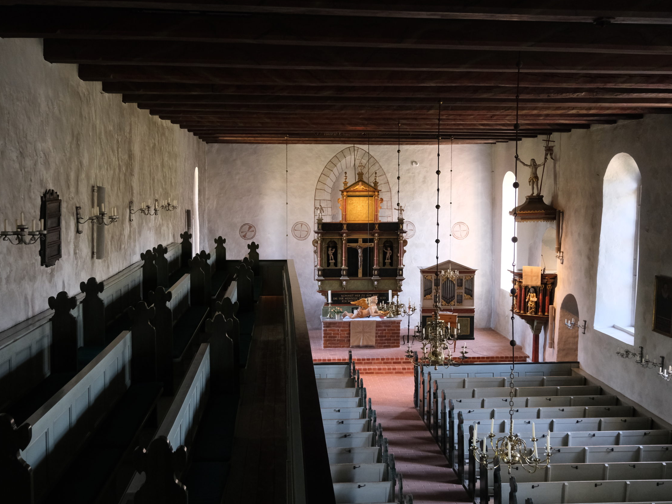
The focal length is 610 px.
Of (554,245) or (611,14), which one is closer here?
(611,14)

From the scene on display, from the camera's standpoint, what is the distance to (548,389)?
12064mm

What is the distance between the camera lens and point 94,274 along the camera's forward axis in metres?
8.14

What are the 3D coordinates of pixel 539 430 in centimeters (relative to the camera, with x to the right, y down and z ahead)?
(332, 291, 992)

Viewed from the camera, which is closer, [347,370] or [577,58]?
[577,58]

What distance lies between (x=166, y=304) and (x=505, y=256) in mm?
14822

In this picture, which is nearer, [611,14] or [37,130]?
[611,14]

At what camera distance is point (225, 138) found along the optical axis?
17883 mm

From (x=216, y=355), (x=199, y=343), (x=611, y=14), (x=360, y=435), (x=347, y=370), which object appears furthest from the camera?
(x=347, y=370)

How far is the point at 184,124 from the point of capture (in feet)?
46.4

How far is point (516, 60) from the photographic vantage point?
255 inches

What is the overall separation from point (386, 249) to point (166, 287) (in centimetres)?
993

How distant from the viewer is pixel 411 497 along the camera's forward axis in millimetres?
6753

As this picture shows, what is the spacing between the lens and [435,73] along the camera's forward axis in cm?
734

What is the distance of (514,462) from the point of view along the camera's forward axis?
7.18 metres

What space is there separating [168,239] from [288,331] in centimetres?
852

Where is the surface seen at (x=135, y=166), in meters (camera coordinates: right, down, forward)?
(-3.40, -1.46, 10.34)

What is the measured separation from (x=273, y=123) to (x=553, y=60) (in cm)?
763

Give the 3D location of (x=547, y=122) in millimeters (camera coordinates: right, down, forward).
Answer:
(4240, -2601, 12184)

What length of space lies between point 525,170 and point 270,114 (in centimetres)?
850

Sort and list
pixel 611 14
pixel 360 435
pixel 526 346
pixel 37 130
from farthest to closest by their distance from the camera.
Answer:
pixel 526 346
pixel 360 435
pixel 37 130
pixel 611 14

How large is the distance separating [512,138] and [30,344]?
1352 centimetres

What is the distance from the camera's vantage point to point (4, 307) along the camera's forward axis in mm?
5626
